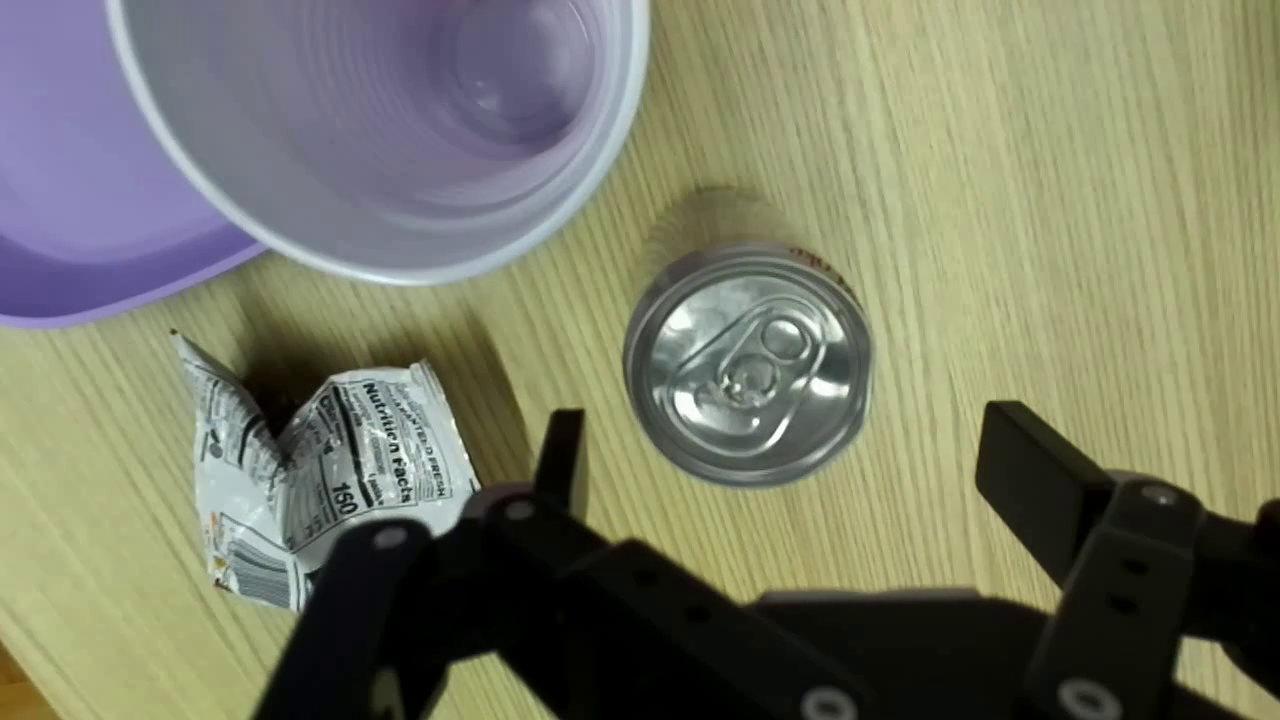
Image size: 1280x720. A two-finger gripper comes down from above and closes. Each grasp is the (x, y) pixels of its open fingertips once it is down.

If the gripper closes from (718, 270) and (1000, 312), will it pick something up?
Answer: No

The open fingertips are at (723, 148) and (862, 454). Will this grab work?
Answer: Yes

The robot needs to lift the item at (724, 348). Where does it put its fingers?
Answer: [[597, 382], [886, 289]]

